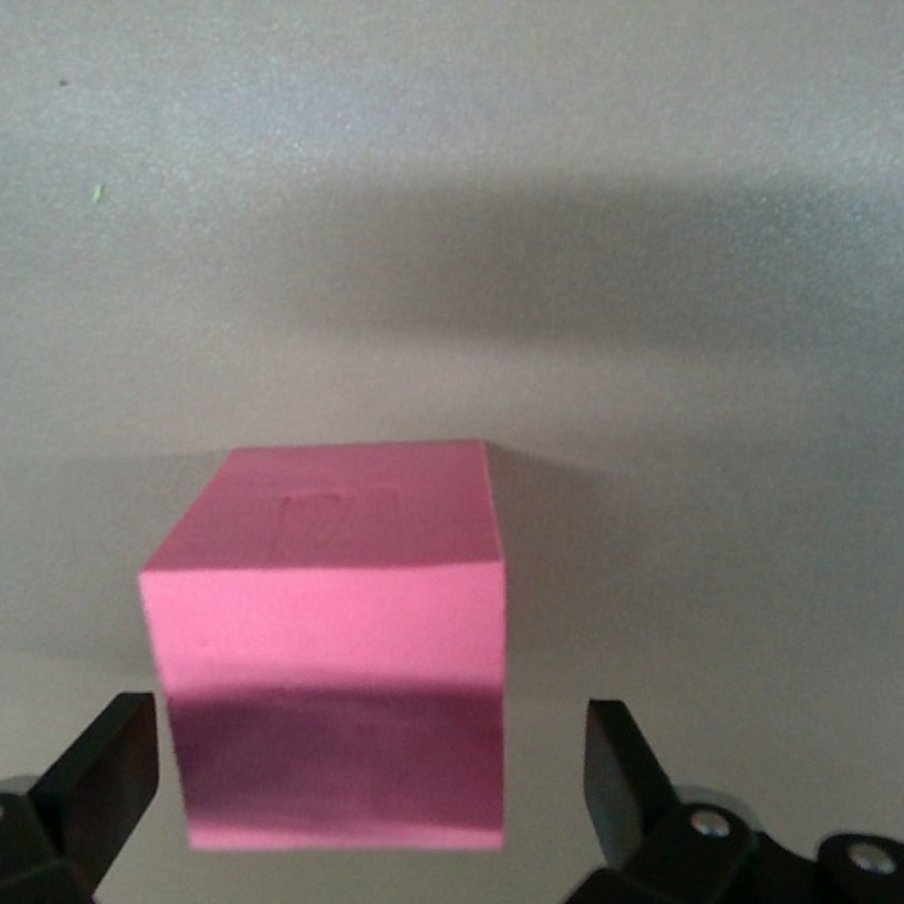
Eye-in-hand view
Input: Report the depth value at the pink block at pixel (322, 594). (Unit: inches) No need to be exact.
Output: 5
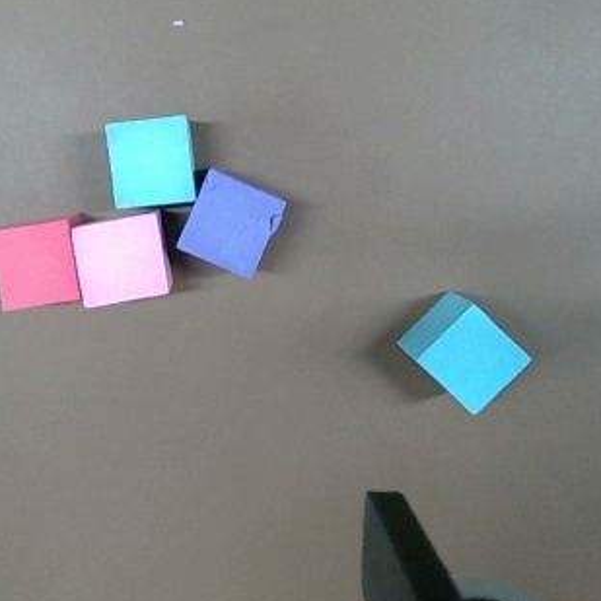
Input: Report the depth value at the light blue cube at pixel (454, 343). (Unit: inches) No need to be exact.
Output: 22
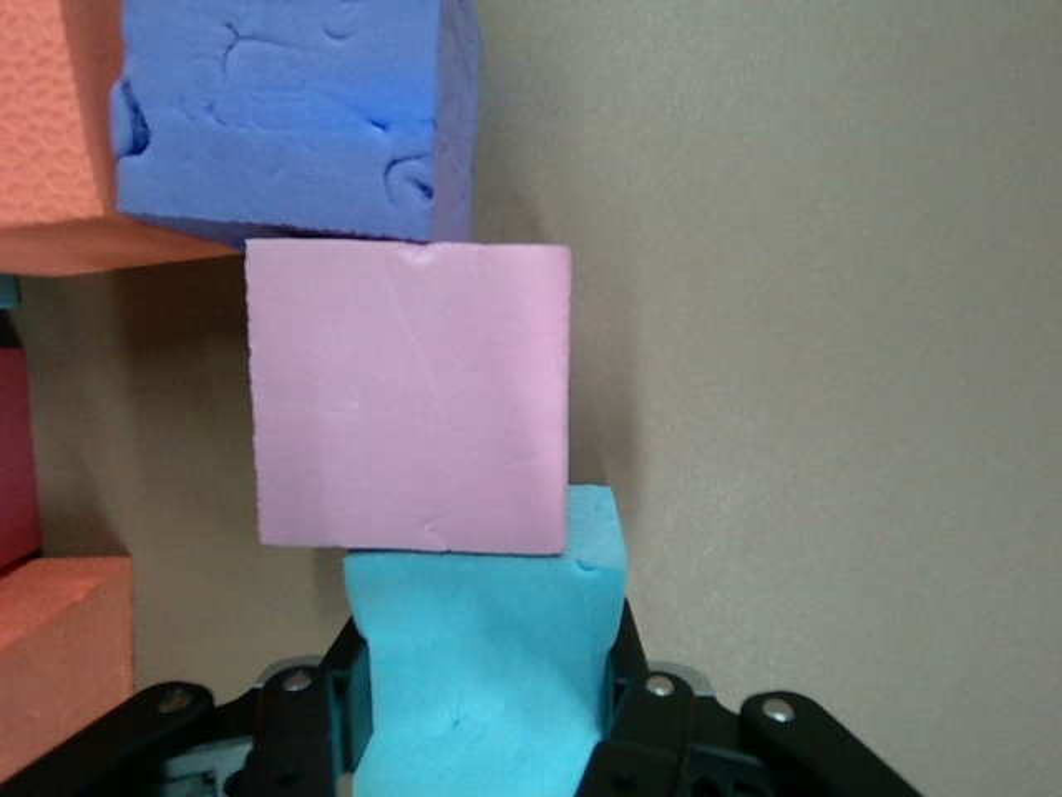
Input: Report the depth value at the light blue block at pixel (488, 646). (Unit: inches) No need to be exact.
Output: 5
